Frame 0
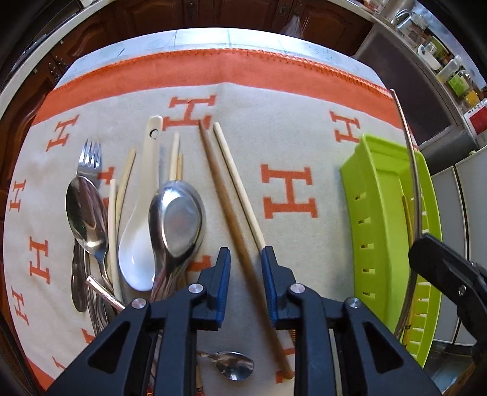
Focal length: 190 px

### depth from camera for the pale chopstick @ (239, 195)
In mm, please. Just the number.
134

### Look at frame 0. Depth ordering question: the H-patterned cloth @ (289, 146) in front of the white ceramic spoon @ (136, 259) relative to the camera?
no

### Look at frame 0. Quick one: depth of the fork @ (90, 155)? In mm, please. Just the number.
127

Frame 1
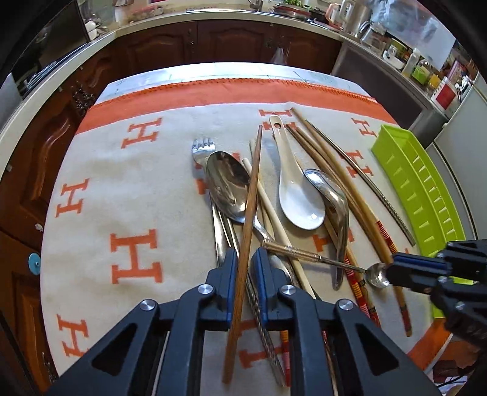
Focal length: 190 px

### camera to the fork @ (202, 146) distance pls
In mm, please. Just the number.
184

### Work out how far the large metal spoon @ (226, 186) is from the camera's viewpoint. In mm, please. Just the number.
147

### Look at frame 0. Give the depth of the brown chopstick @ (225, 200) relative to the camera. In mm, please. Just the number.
134

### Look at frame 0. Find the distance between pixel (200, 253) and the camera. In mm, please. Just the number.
124

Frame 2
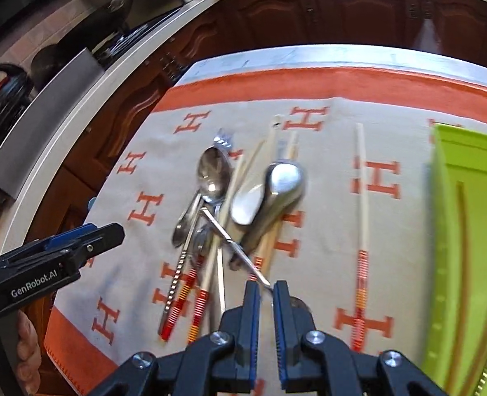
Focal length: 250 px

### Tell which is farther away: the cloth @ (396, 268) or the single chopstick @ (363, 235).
single chopstick

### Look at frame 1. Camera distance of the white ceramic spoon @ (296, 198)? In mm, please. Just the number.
163

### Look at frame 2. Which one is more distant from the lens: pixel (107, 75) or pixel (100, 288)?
pixel (107, 75)

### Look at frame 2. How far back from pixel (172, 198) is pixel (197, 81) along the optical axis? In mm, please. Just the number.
164

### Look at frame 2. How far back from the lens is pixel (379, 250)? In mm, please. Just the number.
180

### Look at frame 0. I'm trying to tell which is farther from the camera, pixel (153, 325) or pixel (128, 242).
pixel (128, 242)

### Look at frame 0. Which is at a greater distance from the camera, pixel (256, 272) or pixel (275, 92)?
pixel (275, 92)

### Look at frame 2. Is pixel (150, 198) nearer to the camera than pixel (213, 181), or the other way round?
pixel (213, 181)

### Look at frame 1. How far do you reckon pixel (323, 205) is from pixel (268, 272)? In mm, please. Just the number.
92

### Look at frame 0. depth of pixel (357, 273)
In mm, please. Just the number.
127

